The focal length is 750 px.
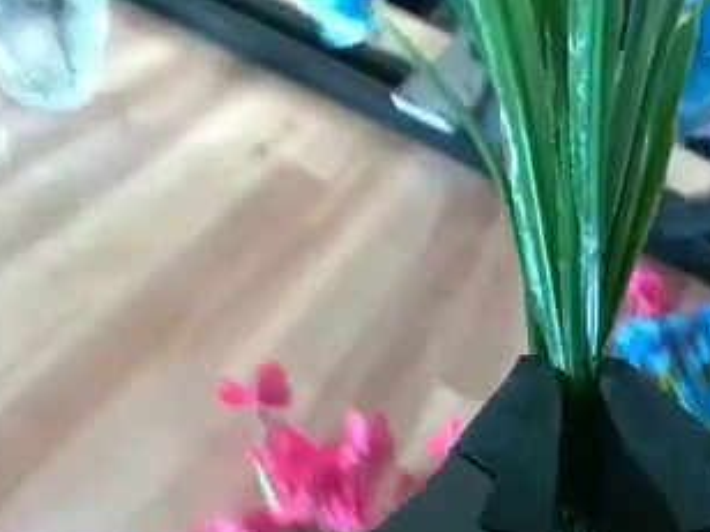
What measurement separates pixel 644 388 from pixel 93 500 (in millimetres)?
307

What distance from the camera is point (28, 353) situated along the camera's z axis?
392 mm

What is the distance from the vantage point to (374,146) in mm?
569

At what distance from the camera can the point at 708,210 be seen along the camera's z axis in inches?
20.33

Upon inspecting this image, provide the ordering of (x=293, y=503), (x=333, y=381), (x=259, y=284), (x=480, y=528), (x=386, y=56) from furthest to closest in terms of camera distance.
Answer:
(x=386, y=56) > (x=259, y=284) > (x=333, y=381) > (x=293, y=503) > (x=480, y=528)

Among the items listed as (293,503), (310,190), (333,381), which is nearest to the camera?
(293,503)

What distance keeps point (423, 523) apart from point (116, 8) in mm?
633

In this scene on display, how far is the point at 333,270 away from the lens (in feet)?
1.540

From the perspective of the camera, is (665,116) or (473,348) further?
(473,348)

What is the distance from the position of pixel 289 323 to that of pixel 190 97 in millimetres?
215

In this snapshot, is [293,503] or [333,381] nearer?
[293,503]

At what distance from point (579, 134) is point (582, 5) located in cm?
1.8

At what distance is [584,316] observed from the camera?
0.327ft

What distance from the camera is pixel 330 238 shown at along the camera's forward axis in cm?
48.9

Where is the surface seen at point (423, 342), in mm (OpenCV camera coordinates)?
(41, 45, 442)

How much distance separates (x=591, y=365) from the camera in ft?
0.324

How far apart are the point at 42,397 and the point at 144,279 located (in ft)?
0.280

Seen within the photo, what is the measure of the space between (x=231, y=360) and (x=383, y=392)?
0.266ft

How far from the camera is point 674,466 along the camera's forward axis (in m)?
0.067

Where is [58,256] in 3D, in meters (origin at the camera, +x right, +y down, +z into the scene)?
(-0.154, -0.005, 0.438)

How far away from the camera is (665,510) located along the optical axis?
6.0 cm

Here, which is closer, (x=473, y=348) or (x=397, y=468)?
(x=397, y=468)

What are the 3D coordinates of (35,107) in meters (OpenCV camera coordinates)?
(-0.197, -0.101, 0.521)
